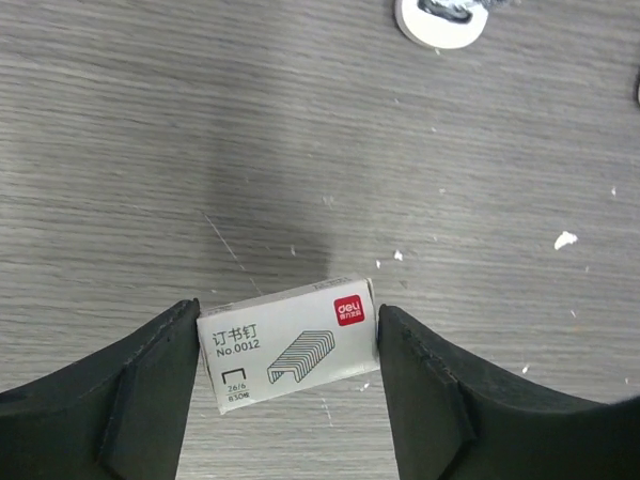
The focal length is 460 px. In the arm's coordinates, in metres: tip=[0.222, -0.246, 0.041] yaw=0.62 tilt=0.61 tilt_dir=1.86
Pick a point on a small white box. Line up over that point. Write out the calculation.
Small white box: pixel (286, 341)
Where the gripper would land: (287, 314)
Gap right in the picture ≈ -0.002 m
Gap up in the picture ≈ -0.003 m
Picture right, in the arm's axes = (cos(yaw), sin(yaw)) = (cos(0.62), sin(0.62)) = (0.814, 0.581)
Picture up, in the arm's axes = (-sin(yaw), cos(yaw)) = (-0.581, 0.814)
Move = gap right × picture right + gap up × picture up = -0.002 × (0.814, 0.581) + (-0.003) × (-0.581, 0.814) = (0.000, -0.004) m
Goal = tip + move = (0.222, -0.246) + (0.000, -0.004) = (0.222, -0.250) m
Distance to move = √(0.000² + (-0.004)²) = 0.004 m
Lined up already (within 0.02 m)? 0.004 < 0.02, so yes
